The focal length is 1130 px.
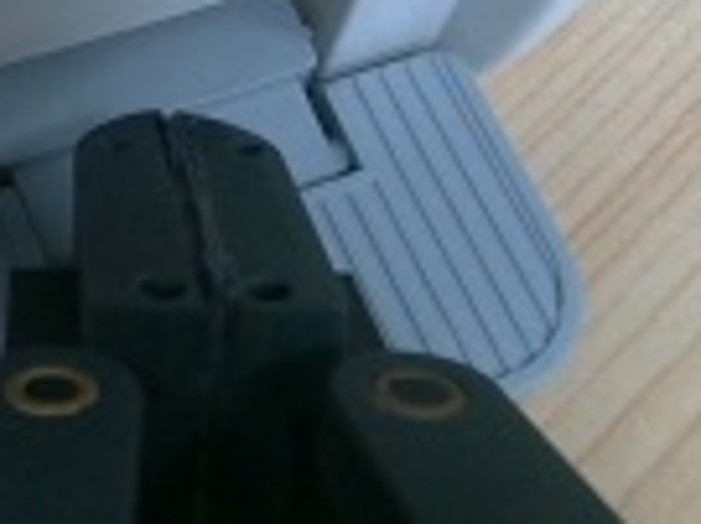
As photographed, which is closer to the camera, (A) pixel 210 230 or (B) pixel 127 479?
(B) pixel 127 479

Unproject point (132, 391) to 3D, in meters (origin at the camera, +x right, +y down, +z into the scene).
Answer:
(-0.014, 0.008, 0.070)

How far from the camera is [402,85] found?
12.5 centimetres

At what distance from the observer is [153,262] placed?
81mm

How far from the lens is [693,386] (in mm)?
133

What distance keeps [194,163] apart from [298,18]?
3.1cm

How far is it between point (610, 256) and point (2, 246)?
7.1cm

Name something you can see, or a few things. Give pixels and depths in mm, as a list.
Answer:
- grey pedal [443, 241]: 119 mm

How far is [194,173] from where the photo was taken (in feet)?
0.30

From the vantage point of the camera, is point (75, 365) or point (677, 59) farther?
point (677, 59)

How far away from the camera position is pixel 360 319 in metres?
0.09

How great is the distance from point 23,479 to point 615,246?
0.09 metres

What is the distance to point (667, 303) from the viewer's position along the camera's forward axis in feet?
0.45

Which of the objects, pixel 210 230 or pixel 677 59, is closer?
pixel 210 230

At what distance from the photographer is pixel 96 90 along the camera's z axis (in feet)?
0.32

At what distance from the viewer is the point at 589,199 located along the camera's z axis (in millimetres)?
138

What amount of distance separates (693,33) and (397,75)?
4.5 centimetres

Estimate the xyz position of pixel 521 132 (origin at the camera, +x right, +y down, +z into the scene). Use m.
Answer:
(0.019, -0.015, 0.140)
